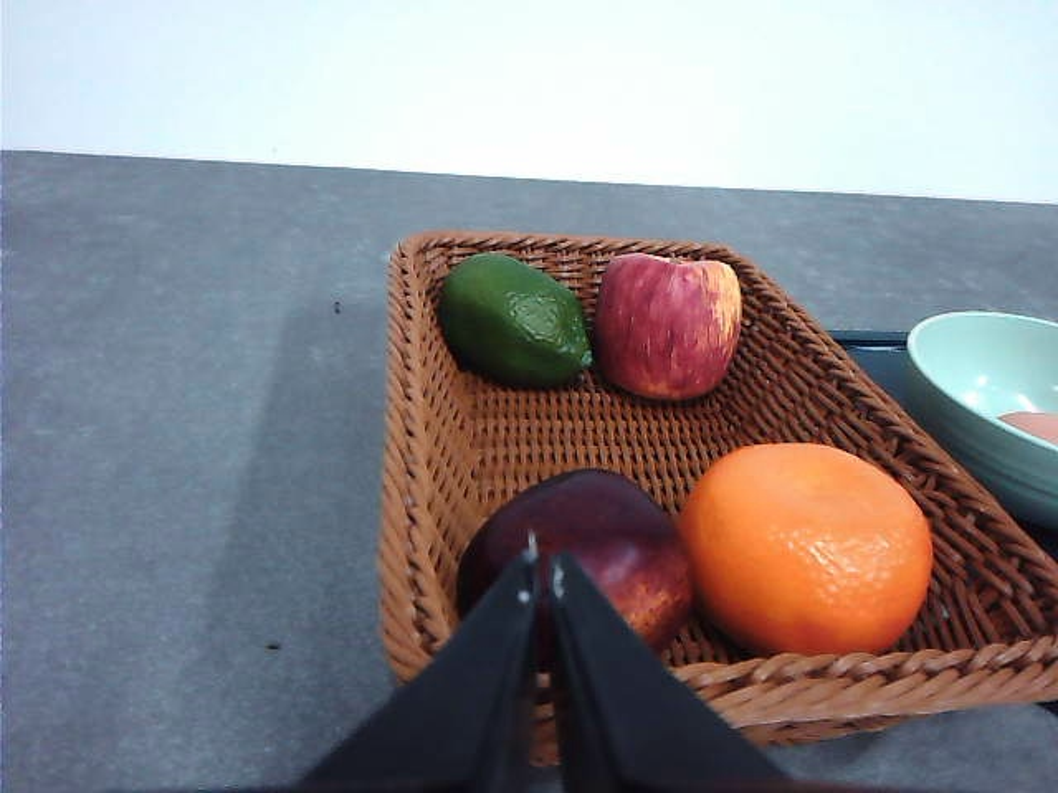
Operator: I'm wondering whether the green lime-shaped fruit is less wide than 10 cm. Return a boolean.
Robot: true
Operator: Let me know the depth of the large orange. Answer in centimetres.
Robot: 21.6 cm
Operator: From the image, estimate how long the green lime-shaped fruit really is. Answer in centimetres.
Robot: 8.2 cm
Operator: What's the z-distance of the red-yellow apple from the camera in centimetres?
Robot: 33.8 cm
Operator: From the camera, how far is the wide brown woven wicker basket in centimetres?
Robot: 21.8 cm
